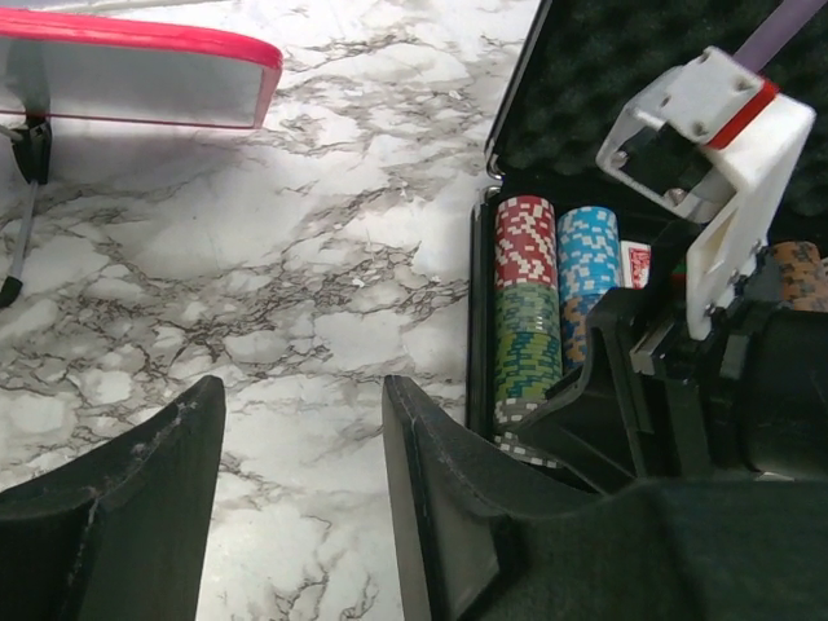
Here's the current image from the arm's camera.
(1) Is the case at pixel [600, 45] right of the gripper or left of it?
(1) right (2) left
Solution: 1
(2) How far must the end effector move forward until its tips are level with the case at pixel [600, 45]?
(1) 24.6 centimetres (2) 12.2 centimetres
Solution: 1
